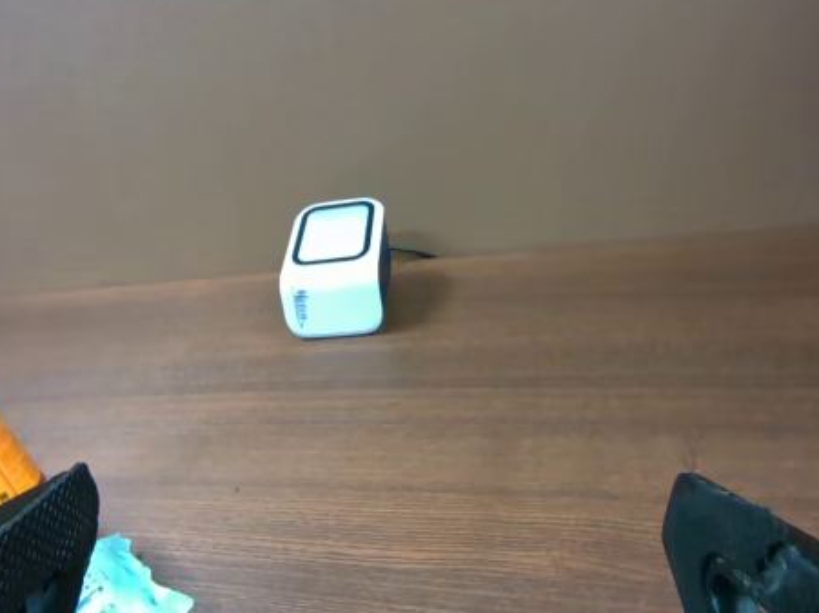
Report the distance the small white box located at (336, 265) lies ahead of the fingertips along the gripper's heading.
15.5 inches.
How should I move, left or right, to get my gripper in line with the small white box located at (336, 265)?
Left.
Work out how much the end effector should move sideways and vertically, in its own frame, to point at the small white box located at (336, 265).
Left by 1.6 inches, down by 4.9 inches.
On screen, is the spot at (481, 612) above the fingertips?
No.
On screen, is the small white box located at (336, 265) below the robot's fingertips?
No.
